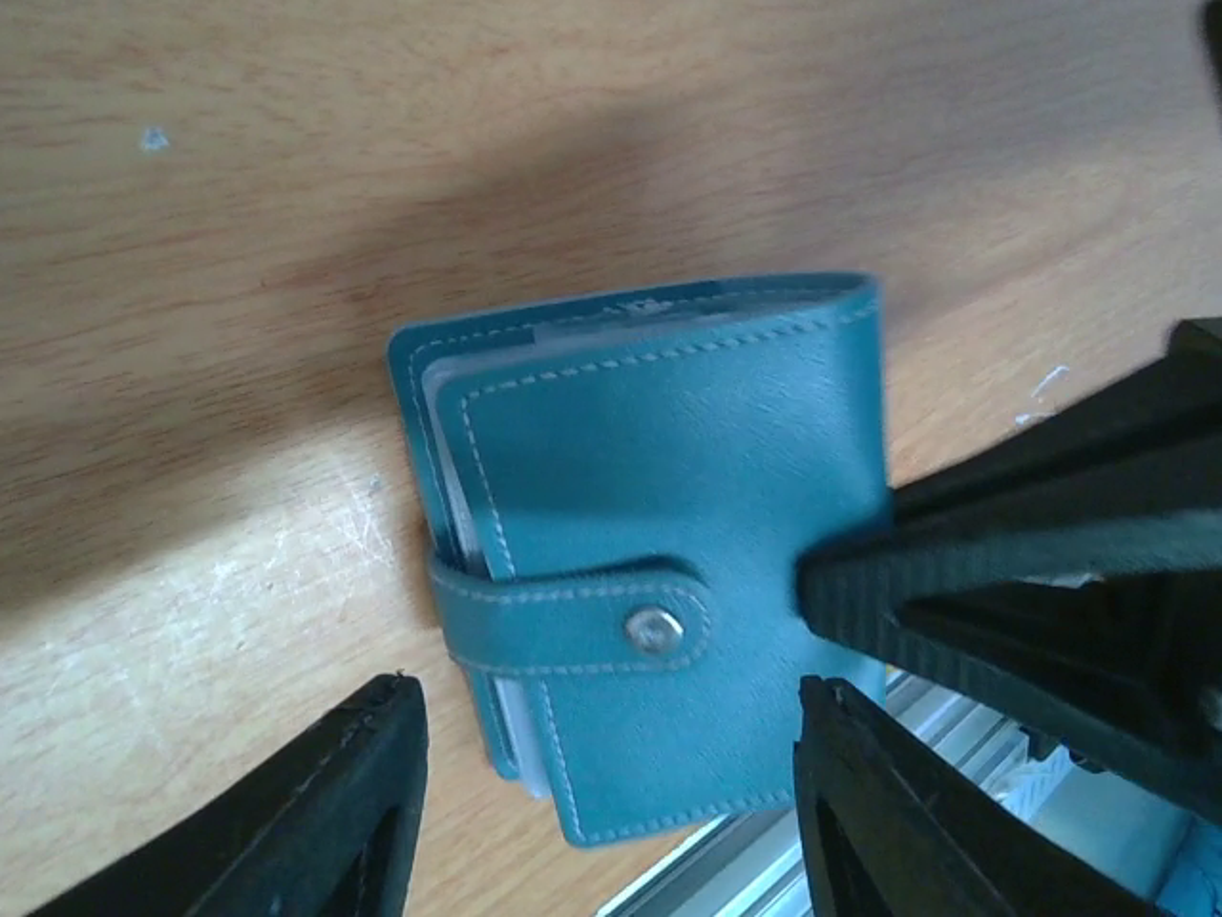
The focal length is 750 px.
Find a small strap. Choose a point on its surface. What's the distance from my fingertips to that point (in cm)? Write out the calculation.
Where the fingertips would meet: at (610, 718), depth ≈ 9.5 cm
Small strap: at (524, 629), depth ≈ 12.8 cm
Forward = object depth - fingertip depth = 12.8 - 9.5 = 3.3 cm
Right of the fingertips ≈ -1.5 cm
Down from the fingertips ≈ -0.4 cm
Total distance = √(forward² + right² + down²) = √(3.3² + (-1.5)² + (-0.4)²) = 3.6 cm
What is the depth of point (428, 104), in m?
0.122
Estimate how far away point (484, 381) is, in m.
0.110
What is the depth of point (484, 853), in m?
0.172
